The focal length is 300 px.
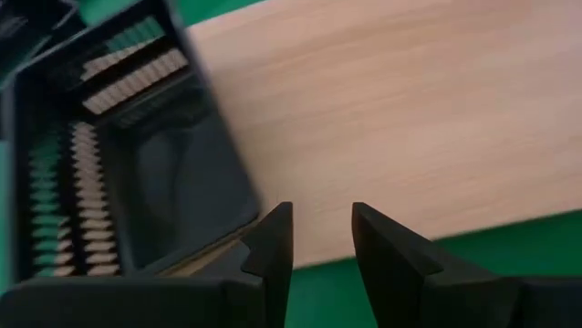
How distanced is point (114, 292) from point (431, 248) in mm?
63

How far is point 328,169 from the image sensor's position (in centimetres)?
17.1

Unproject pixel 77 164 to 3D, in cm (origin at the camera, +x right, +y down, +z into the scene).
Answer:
(-14.0, 0.0, 19.3)

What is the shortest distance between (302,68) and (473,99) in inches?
4.27

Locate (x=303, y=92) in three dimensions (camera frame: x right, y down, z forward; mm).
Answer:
(8, -47, 197)

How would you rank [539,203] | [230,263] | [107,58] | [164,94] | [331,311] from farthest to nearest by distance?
[164,94] → [107,58] → [331,311] → [539,203] → [230,263]

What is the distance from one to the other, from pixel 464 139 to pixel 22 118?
0.25m

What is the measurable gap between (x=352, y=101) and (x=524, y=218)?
11.0 cm

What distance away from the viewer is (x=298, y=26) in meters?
0.22

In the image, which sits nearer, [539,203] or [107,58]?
[539,203]

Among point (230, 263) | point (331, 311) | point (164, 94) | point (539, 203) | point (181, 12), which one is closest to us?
point (230, 263)

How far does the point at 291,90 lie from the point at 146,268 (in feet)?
0.47

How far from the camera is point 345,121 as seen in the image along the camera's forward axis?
182 millimetres

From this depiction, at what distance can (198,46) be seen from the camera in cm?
23.7

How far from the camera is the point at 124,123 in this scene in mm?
223

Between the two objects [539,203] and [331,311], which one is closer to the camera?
[539,203]

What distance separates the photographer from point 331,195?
0.537 ft

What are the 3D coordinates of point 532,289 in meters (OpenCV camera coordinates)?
(0.028, 0.015, 0.034)

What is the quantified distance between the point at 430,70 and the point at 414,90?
17 millimetres

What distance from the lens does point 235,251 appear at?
0.225ft

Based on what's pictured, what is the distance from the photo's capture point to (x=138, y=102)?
0.23 m

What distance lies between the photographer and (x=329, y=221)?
0.16 metres

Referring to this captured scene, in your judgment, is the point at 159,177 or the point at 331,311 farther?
the point at 159,177
